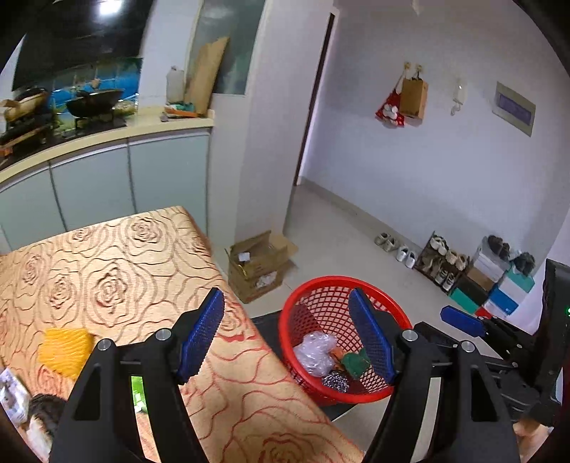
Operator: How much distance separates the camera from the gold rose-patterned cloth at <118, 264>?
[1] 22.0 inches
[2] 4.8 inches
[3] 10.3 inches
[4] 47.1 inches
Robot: 3
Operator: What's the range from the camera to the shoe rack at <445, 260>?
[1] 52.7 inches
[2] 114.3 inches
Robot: 1
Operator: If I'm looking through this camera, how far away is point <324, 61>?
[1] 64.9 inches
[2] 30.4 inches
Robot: 1
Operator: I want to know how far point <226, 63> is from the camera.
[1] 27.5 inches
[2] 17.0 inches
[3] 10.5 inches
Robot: 1
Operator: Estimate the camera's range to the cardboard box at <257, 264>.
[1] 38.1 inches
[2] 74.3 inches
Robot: 1
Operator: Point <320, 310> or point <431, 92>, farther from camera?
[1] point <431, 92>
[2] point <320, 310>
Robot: 1
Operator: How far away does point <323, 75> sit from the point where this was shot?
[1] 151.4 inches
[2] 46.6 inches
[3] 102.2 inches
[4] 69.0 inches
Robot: 4
